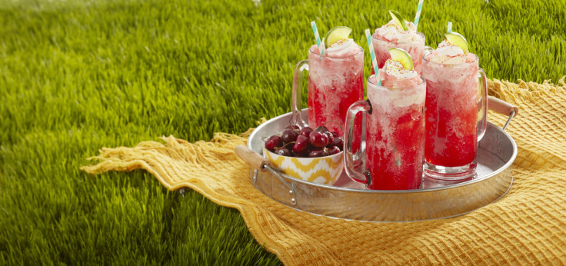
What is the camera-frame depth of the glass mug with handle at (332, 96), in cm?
184.7
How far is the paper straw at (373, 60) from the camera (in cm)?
171.5
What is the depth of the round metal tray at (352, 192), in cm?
174.9
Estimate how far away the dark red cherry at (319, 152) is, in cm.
178.9
